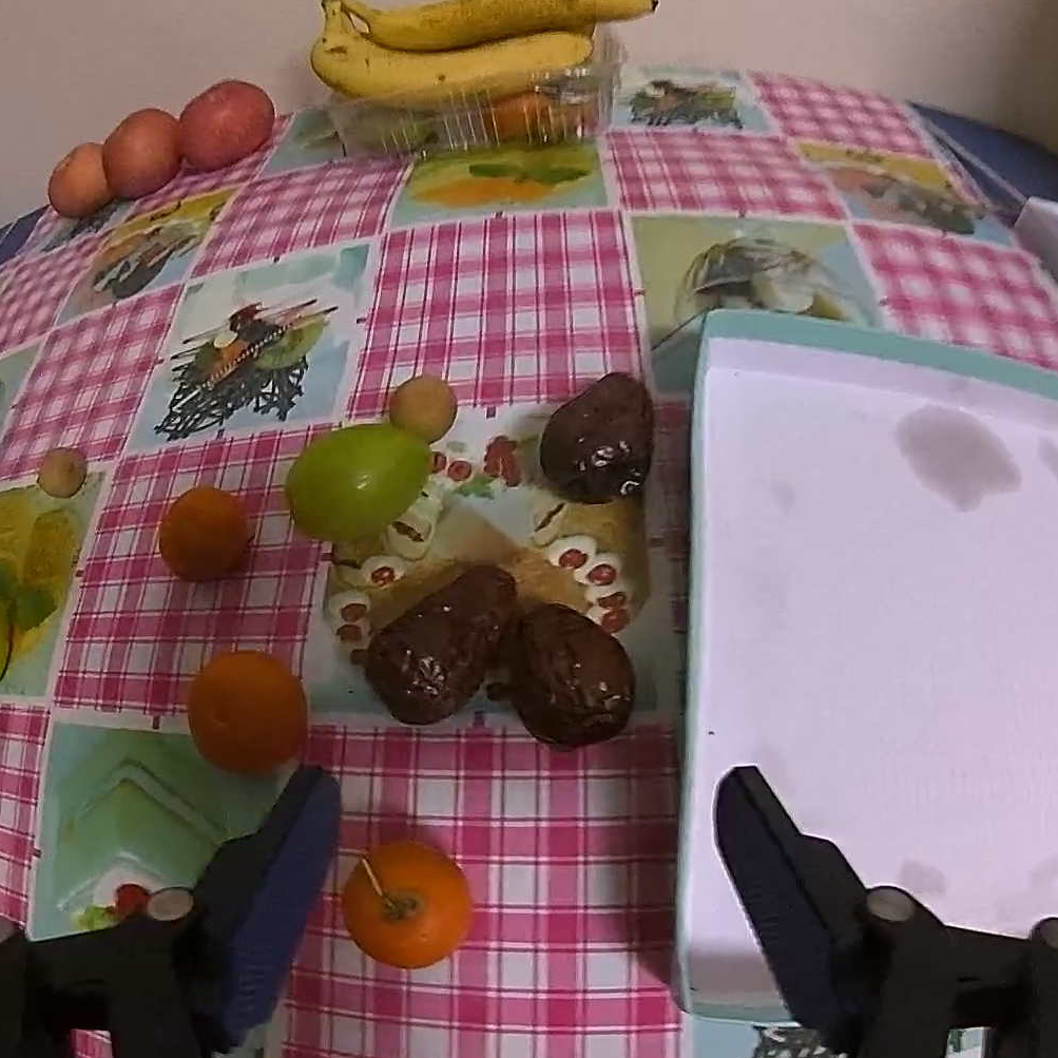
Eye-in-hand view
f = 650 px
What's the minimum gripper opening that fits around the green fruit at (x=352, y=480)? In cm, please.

4.8 centimetres

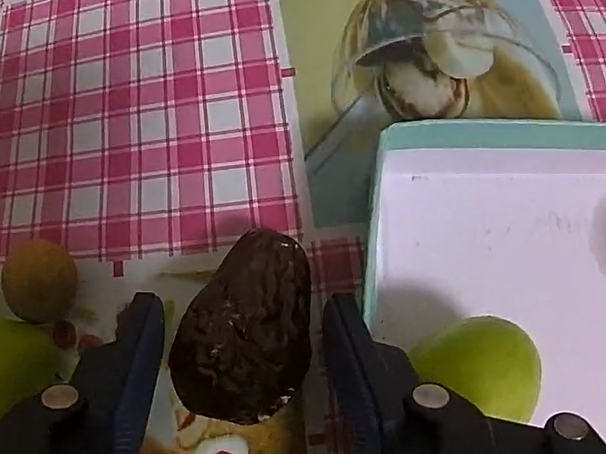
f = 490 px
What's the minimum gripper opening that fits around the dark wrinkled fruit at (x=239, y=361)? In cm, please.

3.3 centimetres

